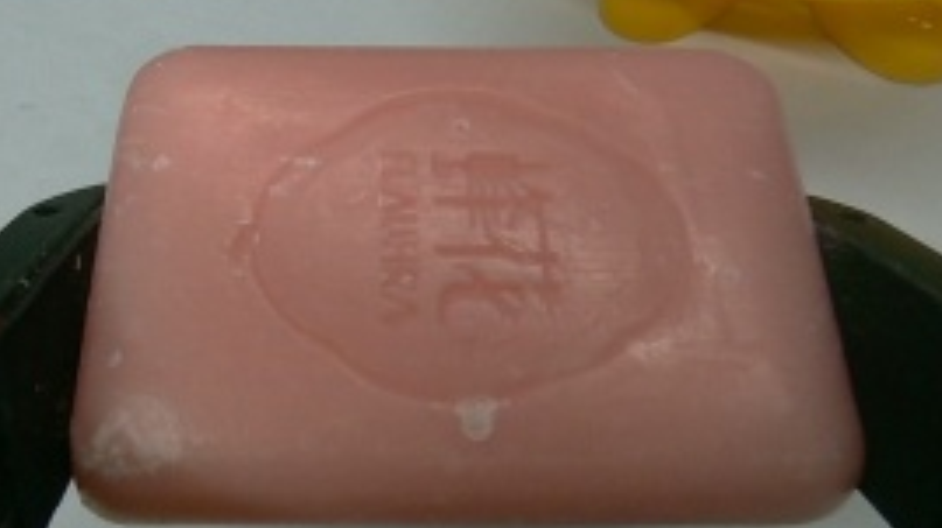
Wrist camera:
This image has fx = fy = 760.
From this photo, how wide is the pink soap bar? Report lengths in cm. Answer in JSON.
Answer: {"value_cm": 5.1}
What length does the pink soap bar have? Report lengths in cm. Answer in JSON.
Answer: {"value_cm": 7.5}
